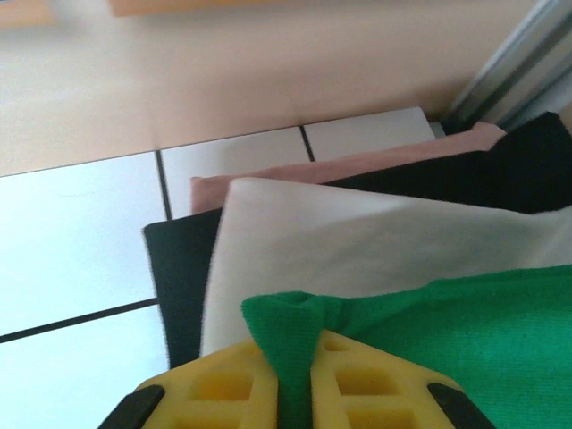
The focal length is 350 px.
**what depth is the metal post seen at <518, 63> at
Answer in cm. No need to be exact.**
22 centimeters

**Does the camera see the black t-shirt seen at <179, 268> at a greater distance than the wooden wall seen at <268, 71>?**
no

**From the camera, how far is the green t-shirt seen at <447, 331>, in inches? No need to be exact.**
4 inches

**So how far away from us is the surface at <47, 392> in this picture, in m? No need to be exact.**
0.18 meters

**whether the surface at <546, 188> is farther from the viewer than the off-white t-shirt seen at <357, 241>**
yes

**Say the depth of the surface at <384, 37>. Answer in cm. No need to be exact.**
19 centimeters

